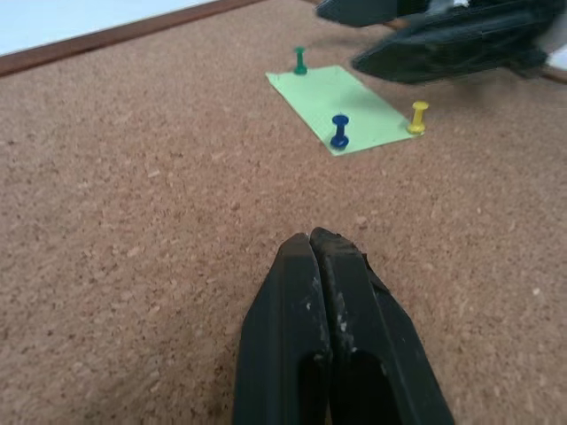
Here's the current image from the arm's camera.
### How far back from the lens is the surface at (116,183) in millimeters? Format: JSON
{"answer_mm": 125}

### Answer this for the image: the surface at (377,238) closer to the camera than the surface at (232,351)? Format: JSON
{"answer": false}

### How far is the surface at (40,46) from where the picture was taken in millimeters? Format: JSON
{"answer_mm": 193}

### what depth is the surface at (377,119) at
(Unit: millimeters) Format: JSON
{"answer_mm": 170}

### Would you say the surface at (500,29) or the surface at (150,78) is farther from the camera? Format: JSON
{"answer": "surface at (150,78)"}

### what is distance between the surface at (150,78) and the surface at (232,351)
(Unit: millimeters) Format: JSON
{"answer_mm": 150}

